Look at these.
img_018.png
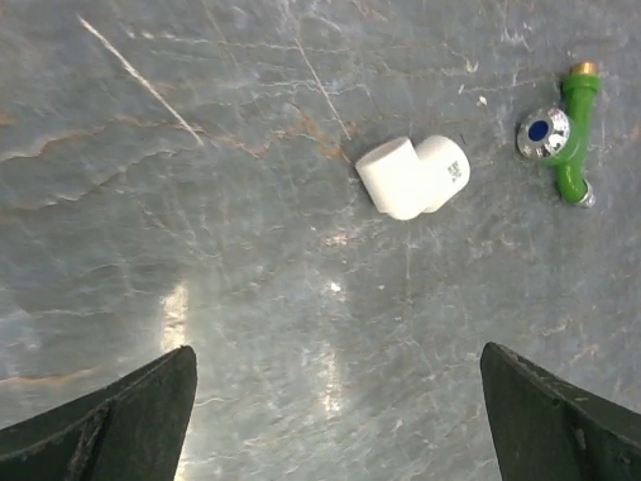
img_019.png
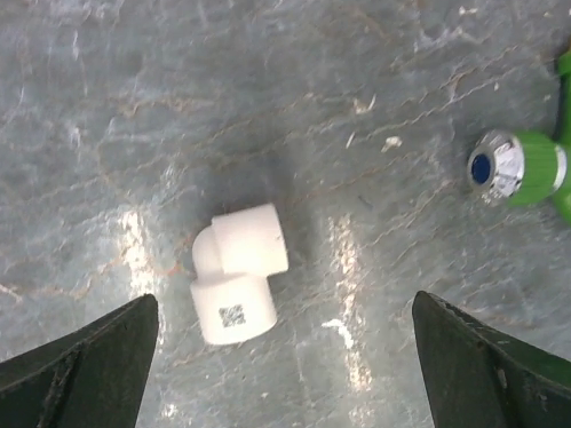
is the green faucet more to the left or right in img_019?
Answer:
right
